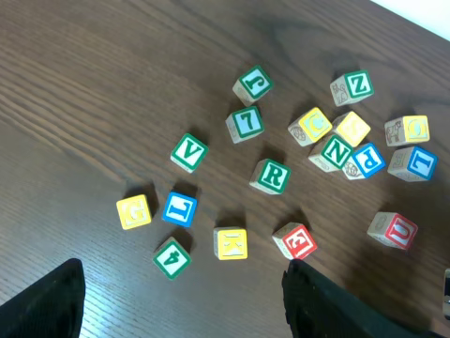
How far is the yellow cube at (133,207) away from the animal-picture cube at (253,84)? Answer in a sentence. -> The distance of the yellow cube at (133,207) from the animal-picture cube at (253,84) is about 185mm.
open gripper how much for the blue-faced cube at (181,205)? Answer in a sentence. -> From the image, the width of the blue-faced cube at (181,205) is estimated at 29mm.
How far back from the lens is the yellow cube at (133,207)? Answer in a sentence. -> The yellow cube at (133,207) lies at roughly 315mm from the camera.
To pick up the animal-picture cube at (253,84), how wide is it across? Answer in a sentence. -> A gripper closing on the animal-picture cube at (253,84) needs an opening of about 38mm.
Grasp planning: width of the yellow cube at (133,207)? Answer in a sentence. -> The breadth of the yellow cube at (133,207) is about 31mm.
